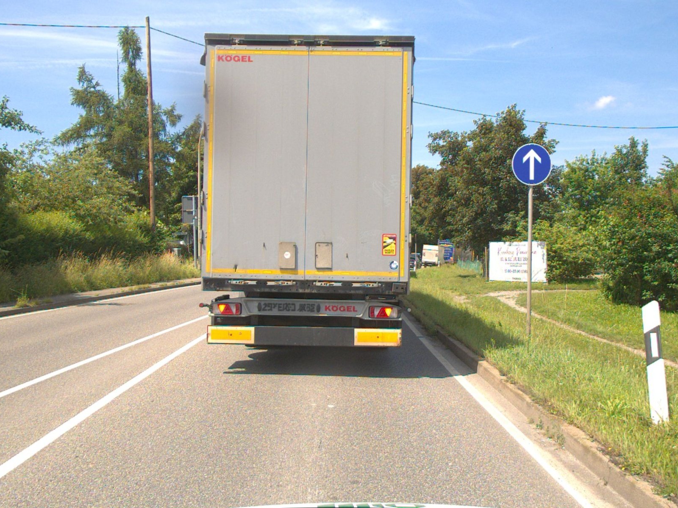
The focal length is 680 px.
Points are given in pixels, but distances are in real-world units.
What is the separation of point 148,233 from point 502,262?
17.0 m

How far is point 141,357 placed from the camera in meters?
9.54

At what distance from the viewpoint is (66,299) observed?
18617 millimetres

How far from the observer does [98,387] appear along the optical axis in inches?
292

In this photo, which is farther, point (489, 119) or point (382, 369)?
point (489, 119)

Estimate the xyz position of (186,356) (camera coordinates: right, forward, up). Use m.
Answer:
(-2.18, 9.79, -1.40)

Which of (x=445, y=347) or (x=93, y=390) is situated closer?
(x=93, y=390)

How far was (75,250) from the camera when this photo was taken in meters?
23.5

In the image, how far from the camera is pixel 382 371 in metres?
8.71

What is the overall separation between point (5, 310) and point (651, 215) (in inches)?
630

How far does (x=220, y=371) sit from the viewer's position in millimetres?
8554

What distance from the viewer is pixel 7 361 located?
361 inches

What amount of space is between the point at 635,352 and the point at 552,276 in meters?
18.6

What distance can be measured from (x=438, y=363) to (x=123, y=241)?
2164 cm

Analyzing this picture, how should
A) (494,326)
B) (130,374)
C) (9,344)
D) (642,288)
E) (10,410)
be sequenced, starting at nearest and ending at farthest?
(10,410) < (130,374) < (9,344) < (494,326) < (642,288)

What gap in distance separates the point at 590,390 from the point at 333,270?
320 centimetres

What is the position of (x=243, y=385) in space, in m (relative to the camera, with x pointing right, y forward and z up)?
(-1.08, 7.73, -1.42)

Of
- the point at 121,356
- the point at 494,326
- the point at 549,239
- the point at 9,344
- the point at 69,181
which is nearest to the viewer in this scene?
the point at 121,356

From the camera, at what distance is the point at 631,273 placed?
20659 millimetres

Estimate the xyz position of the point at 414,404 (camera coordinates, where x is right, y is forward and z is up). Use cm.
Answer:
(76, 695, -146)

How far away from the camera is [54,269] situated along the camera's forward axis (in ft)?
66.8

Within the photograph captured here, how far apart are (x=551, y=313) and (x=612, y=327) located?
138 inches

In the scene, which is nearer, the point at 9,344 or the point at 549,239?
the point at 9,344
